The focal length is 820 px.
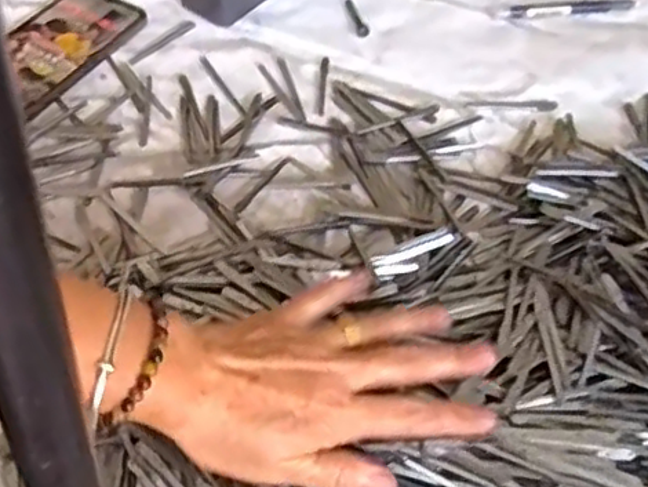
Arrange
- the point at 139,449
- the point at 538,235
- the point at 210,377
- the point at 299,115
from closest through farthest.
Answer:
the point at 210,377, the point at 139,449, the point at 538,235, the point at 299,115

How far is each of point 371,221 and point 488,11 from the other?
252mm

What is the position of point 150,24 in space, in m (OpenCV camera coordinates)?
(-0.138, -0.175, 0.637)

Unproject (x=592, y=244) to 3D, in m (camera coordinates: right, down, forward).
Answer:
(0.159, 0.000, 0.518)

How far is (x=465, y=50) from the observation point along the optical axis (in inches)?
25.68

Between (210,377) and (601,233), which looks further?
(601,233)

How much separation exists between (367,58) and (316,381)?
12.76 inches

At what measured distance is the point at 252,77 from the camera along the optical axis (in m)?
0.610

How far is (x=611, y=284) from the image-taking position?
50.5cm

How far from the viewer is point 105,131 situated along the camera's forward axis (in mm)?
553

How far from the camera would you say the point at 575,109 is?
624mm

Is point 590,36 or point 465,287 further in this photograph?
point 590,36

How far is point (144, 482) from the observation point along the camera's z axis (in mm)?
406

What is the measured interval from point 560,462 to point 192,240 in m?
0.240

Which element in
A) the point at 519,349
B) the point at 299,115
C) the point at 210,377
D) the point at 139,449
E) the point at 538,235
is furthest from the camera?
the point at 299,115

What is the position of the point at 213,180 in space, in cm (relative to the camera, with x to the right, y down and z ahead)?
(-7.4, -4.2, 53.7)

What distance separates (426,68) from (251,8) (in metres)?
0.149

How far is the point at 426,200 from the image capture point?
0.550 m

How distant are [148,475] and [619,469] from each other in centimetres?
23.7

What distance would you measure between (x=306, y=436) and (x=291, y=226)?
0.565 ft

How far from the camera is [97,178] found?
1.749 ft

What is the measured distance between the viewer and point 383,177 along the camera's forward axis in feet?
1.843

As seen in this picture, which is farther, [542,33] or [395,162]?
[542,33]
